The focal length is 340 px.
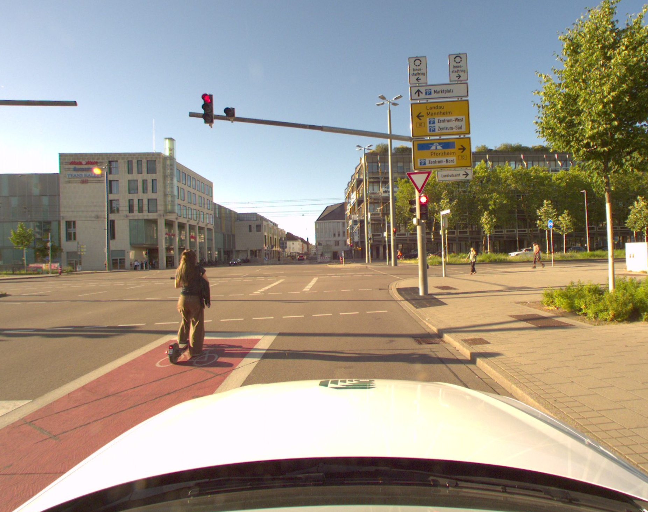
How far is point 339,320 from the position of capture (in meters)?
7.59

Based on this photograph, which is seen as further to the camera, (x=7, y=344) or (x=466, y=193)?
(x=466, y=193)

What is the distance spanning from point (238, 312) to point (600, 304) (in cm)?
794

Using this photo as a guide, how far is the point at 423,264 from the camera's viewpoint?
29.1 metres

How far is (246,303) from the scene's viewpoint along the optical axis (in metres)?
10.3

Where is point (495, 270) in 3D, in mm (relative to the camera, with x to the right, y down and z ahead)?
(10791, 911, 20650)

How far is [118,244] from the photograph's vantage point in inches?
2486

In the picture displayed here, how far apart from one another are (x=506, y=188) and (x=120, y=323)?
5996cm

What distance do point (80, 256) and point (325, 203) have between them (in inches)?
1992

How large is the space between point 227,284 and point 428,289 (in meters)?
10.1

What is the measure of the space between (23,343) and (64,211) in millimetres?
70213

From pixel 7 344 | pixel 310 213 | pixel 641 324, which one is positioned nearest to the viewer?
pixel 641 324

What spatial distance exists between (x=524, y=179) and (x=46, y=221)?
8210 centimetres

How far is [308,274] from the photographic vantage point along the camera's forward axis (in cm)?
2353

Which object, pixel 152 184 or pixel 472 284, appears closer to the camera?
pixel 472 284

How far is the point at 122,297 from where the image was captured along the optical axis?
13.0 meters

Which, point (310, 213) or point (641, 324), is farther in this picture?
point (310, 213)

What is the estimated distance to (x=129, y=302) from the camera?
37.3ft

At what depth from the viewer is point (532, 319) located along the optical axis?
6.40m

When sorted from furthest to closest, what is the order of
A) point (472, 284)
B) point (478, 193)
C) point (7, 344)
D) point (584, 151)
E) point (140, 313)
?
point (478, 193), point (472, 284), point (140, 313), point (584, 151), point (7, 344)

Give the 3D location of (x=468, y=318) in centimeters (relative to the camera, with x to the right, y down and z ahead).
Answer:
(310, 131, 708)

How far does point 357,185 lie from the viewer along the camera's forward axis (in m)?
66.8

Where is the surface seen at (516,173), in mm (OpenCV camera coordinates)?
(31388, -13211, 53130)
